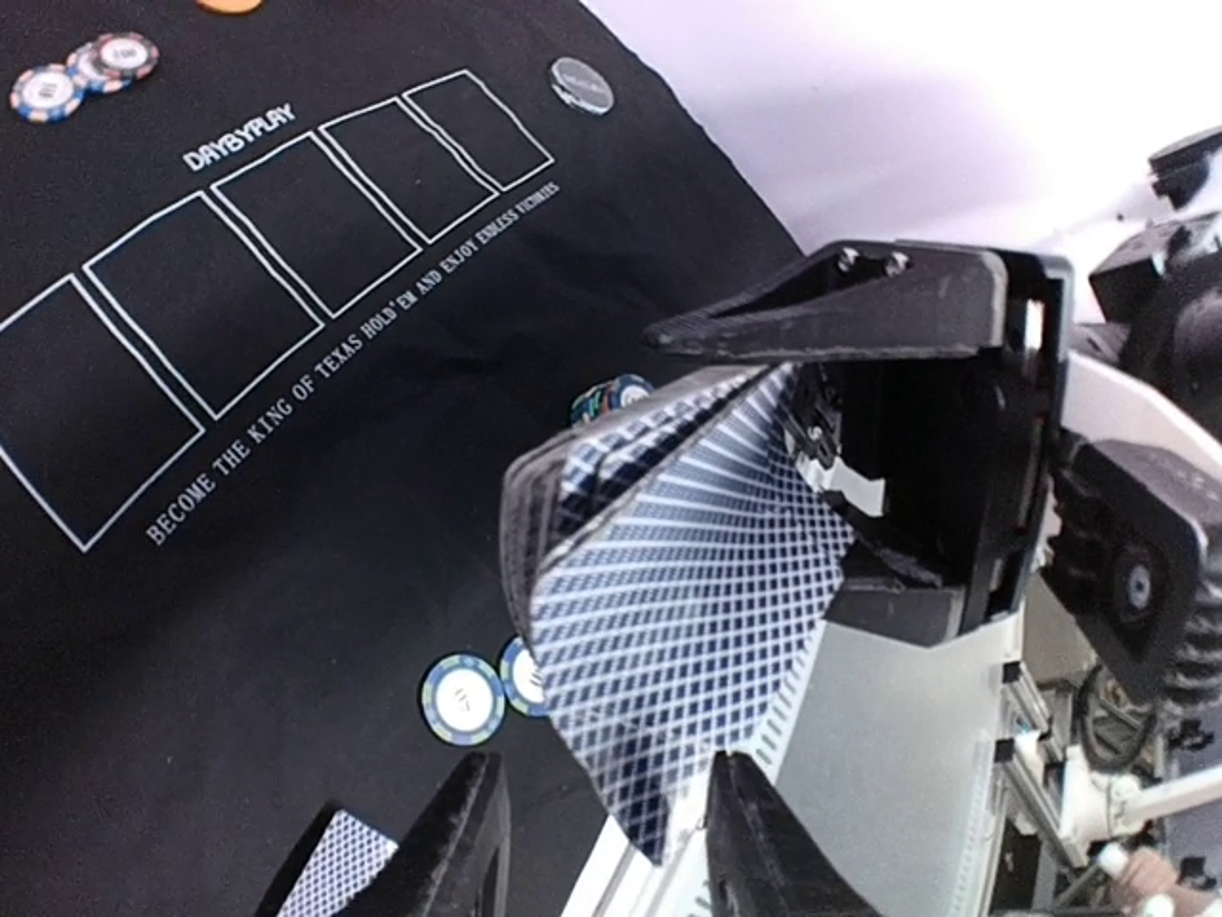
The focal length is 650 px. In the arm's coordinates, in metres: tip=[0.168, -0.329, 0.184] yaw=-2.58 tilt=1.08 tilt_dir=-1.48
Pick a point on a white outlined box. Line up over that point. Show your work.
White outlined box: at (90, 415)
Spot straight below the gripper: (608, 779)
Gap right in the picture ≈ -0.114 m
Gap up in the picture ≈ 0.105 m
Picture right, in the arm's axes = (cos(yaw), sin(yaw)) = (cos(-2.58), sin(-2.58)) = (-0.846, -0.533)
Picture up, in the arm's axes = (-sin(yaw), cos(yaw)) = (0.533, -0.846)
Move = gap right · picture right + gap up · picture up = -0.114 · (-0.846, -0.533) + 0.105 · (0.533, -0.846) = (0.152, -0.028) m
New position = tip + move = (0.168, -0.329) + (0.152, -0.028) = (0.320, -0.357) m
Length of the move = √(0.152² + (-0.028)²) = 0.155 m
Lined up before the move (within 0.02 m)? 0.155 ≥ 0.02, so no
